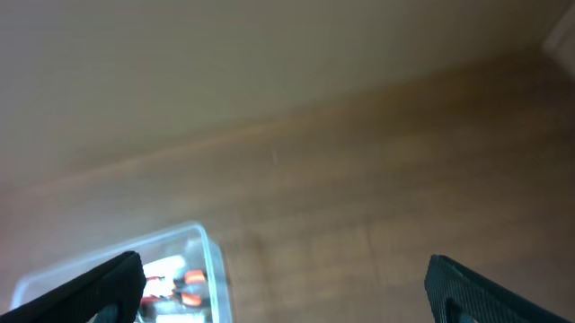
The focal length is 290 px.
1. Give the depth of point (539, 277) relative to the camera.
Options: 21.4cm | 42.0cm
42.0cm
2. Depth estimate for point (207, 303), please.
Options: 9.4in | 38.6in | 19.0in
19.0in
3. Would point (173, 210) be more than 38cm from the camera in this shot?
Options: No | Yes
Yes
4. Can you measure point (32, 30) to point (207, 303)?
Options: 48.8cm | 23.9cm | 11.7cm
48.8cm
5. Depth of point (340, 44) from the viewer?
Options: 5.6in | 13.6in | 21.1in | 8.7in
21.1in
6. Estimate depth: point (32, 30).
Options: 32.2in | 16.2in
16.2in
